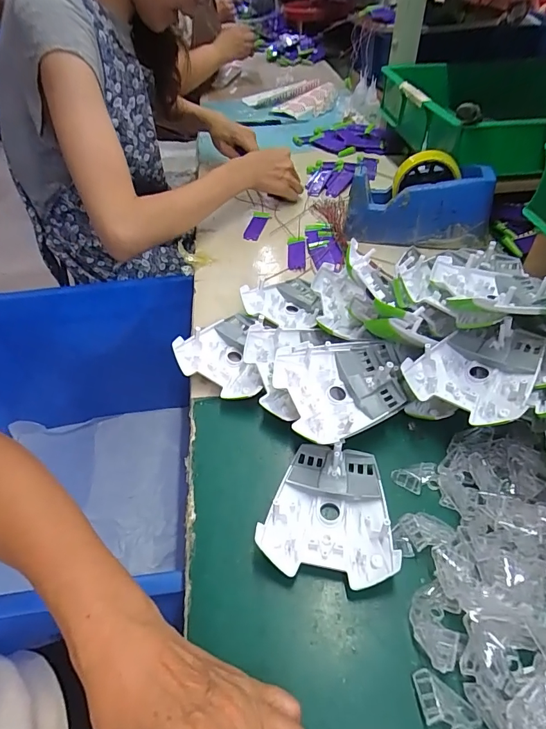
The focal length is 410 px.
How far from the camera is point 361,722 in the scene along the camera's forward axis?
0.251 m

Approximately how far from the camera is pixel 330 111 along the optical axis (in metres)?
1.074

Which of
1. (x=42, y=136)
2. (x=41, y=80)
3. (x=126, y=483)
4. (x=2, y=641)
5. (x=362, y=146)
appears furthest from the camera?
(x=362, y=146)

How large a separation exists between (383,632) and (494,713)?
0.071m

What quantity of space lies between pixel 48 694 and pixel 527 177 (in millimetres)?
835

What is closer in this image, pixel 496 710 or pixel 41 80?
pixel 496 710

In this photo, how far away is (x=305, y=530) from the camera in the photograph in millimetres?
331

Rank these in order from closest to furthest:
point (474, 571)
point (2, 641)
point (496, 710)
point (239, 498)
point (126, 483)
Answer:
point (496, 710), point (474, 571), point (239, 498), point (2, 641), point (126, 483)

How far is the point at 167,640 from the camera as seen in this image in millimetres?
240

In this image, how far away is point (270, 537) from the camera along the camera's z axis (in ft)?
1.023

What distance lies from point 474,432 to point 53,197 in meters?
0.709

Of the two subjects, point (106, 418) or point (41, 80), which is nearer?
point (41, 80)

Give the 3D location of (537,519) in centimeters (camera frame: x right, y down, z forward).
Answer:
(19.1, 11.2, 29.8)

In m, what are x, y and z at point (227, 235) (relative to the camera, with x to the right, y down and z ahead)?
(-0.072, -0.205, 0.655)

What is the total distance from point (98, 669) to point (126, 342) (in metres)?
0.585

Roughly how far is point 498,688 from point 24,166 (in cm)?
84.1

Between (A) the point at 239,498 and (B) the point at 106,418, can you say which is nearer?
(A) the point at 239,498

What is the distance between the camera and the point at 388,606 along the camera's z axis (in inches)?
11.62

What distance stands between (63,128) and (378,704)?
0.681 m

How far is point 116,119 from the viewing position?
62.0 centimetres

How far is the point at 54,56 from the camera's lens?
499 mm

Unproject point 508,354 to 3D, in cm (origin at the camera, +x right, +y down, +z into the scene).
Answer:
(21.5, -0.9, 37.6)

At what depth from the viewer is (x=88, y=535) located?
287 millimetres
